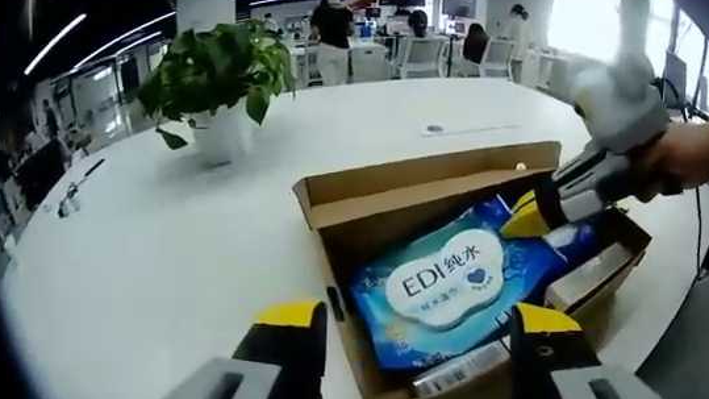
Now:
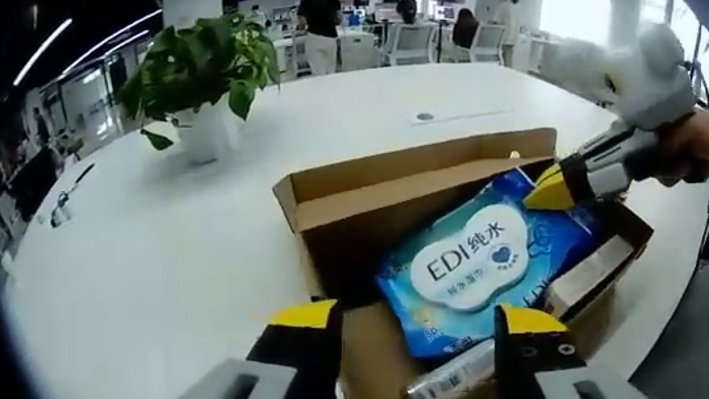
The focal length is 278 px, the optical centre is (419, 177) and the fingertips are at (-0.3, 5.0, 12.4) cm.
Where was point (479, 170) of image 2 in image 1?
[488, 179]
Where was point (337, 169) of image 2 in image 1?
[351, 174]
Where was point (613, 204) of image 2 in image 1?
[612, 214]
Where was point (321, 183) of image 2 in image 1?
[335, 188]
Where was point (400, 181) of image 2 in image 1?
[412, 188]
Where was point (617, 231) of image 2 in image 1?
[616, 238]
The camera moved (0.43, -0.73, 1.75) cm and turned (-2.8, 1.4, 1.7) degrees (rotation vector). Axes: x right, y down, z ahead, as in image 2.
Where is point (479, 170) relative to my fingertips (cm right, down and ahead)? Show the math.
Same point in image 1: (488, 179)
Lens distortion: small
Without the rotation = (488, 179) rotated by (2.8, -1.4, -1.7) degrees = (481, 163)
Disparity in y = 163 - 170 = -7 px, too small to triangulate
Depth by eye ~ 31.6 cm
Right of the camera = (x - centre x) * depth / focal length = (479 - 419) * 31.6 / 278 = 6.8 cm
Down from the camera = (y - centre y) * depth / focal length = (170 - 177) * 31.6 / 278 = -0.8 cm
Offset = (right, down, depth) - fingertips = (6.8, -0.8, 31.6) - (-0.3, 5.0, 12.4) = (7.1, -5.8, 19.2) cm
Would closing now pinch that exact spot? no
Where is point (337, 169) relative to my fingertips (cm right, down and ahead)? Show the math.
Same point in image 1: (351, 174)
Lens distortion: small
Without the rotation = (351, 174) rotated by (2.8, -1.4, -1.7) degrees = (343, 162)
Disparity in y = 162 - 169 = -7 px, too small to triangulate
Depth by eye ~ 35.3 cm
Right of the camera ~ -10.8 cm
Down from the camera ~ -1.1 cm
Offset = (right, down, depth) - fingertips = (-10.8, -1.1, 35.3) - (-0.3, 5.0, 12.4) = (-10.5, -6.1, 22.9) cm
Would closing now pinch that exact spot? no
